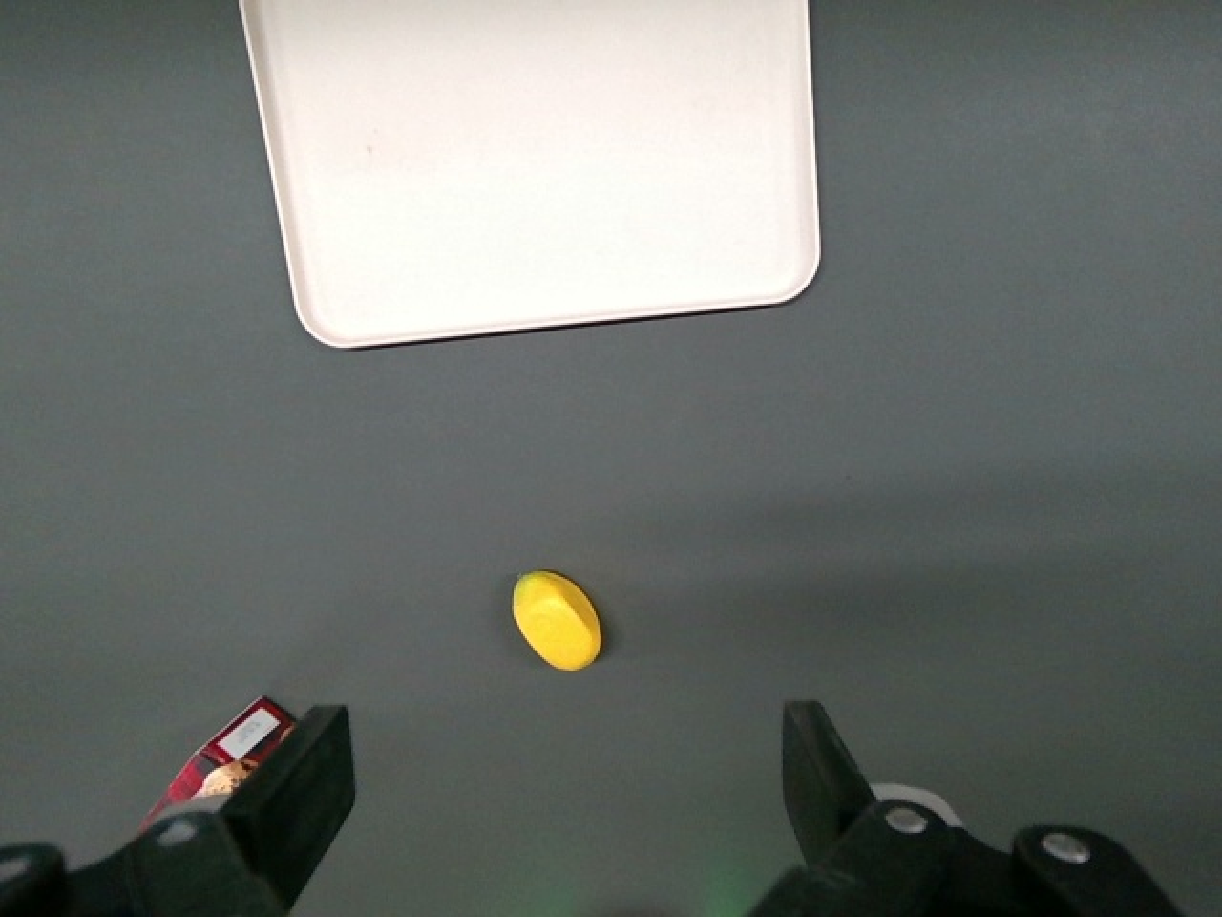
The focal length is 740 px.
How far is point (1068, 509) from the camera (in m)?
0.56
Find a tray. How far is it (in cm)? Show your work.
Location: (545, 165)
Endpoints: (272, 175), (814, 147)
Size in pixels = √((814 − 272)² + (175 − 147)²) = 543 px
Physical size ≈ 38.3 cm
Distance from the camera = focal length × physical size / size in pixels = 740 × 38.3 / 543 = 52.2 cm
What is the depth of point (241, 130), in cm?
52.6
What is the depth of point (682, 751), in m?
0.62
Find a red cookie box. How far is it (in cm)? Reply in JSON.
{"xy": [233, 749], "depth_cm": 56.3}
